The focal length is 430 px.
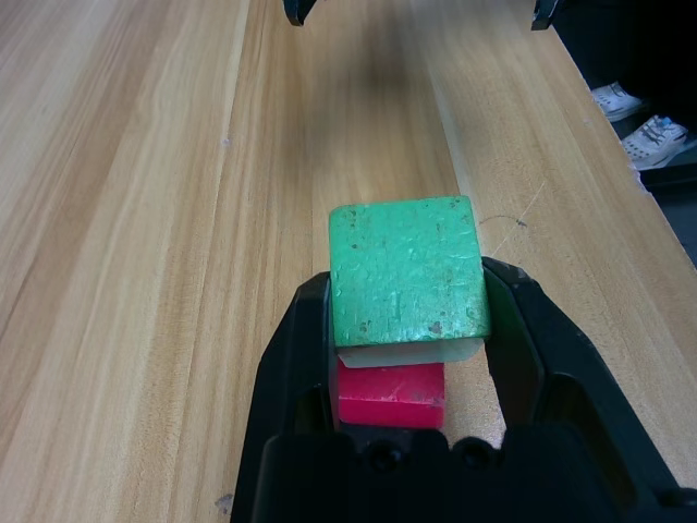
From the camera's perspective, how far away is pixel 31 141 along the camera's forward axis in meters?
0.309

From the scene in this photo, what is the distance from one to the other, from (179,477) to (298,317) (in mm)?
118

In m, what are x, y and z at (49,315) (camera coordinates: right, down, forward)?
(-0.159, 0.028, 0.224)

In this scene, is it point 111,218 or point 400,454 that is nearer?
point 400,454

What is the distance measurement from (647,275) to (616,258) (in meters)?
0.014

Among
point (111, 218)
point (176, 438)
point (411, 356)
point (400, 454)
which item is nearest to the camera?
point (400, 454)

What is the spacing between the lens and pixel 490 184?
23.0cm

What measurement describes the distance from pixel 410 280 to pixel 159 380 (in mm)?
143

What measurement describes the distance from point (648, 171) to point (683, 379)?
98.4cm

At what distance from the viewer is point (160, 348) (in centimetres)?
20.5

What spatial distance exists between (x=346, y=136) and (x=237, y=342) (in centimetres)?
14.1

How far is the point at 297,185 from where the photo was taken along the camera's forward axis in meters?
0.249

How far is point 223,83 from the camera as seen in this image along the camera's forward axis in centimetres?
31.3

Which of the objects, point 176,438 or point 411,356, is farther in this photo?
point 176,438

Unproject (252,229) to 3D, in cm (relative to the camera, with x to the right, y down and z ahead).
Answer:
(-5.4, -1.9, 23.7)

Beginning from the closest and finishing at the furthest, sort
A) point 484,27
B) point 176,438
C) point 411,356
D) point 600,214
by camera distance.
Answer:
point 411,356 < point 176,438 < point 600,214 < point 484,27

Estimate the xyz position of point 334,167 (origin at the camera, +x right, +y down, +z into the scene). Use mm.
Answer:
(-9, -56, 252)

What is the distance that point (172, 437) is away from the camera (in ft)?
0.595

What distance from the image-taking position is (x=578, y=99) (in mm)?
253

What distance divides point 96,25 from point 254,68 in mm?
191

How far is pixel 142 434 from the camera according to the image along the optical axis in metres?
0.184

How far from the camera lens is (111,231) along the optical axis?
9.85 inches

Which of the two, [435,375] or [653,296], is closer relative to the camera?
[435,375]
